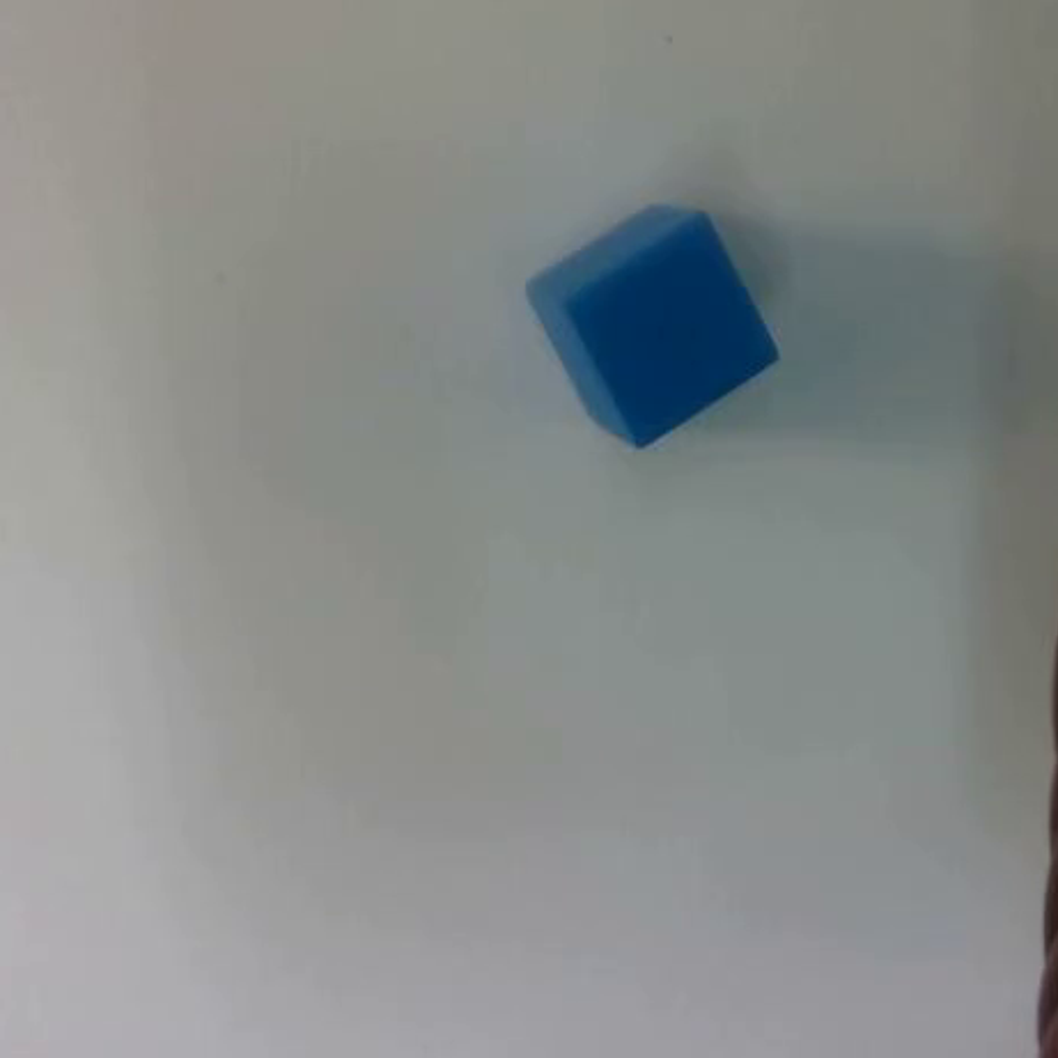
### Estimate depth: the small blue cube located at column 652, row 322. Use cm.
23.7 centimeters.

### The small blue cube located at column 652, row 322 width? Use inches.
1.5 inches.

